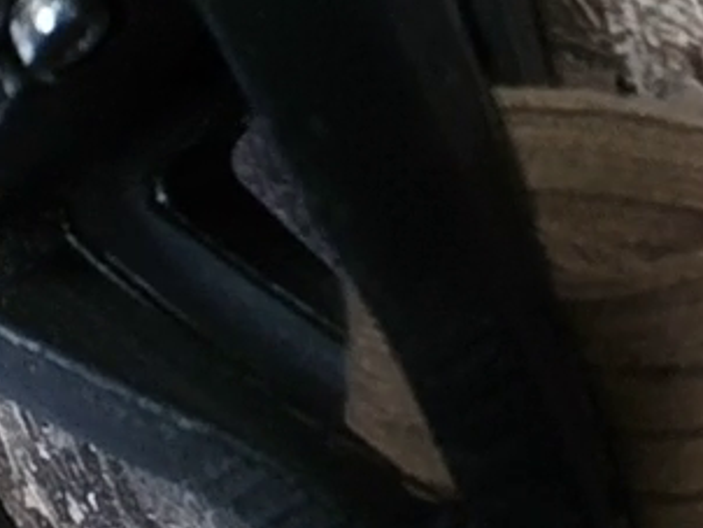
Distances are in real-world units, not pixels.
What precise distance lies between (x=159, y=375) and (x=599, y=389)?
36 mm

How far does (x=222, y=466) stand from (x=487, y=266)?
3.0 cm

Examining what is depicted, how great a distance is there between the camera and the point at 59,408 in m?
0.07

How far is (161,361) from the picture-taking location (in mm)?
68

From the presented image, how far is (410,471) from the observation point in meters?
0.07

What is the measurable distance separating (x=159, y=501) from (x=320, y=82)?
172mm

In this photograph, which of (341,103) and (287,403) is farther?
(287,403)

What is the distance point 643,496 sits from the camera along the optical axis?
63 millimetres

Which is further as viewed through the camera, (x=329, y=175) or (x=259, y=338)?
(x=259, y=338)

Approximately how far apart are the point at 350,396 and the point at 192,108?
30 mm

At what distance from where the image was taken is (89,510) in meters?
0.22

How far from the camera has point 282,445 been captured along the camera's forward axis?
67 millimetres

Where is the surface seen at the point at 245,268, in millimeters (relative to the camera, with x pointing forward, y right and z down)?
(82, -11, 1)

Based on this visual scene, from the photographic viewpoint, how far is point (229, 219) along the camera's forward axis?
3.40 inches

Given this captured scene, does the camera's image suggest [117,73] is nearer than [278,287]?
Yes

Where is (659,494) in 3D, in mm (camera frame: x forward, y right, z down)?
(63, 26, 20)

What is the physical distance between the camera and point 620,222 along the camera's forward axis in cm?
6.1

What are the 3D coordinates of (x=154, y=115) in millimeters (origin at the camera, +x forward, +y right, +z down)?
(69, -18, -13)

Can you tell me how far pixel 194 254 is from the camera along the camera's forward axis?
8.0cm

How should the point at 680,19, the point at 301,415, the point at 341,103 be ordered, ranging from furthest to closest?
the point at 680,19
the point at 301,415
the point at 341,103

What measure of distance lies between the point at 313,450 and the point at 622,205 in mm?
33

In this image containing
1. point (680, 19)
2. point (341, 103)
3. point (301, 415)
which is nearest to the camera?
point (341, 103)
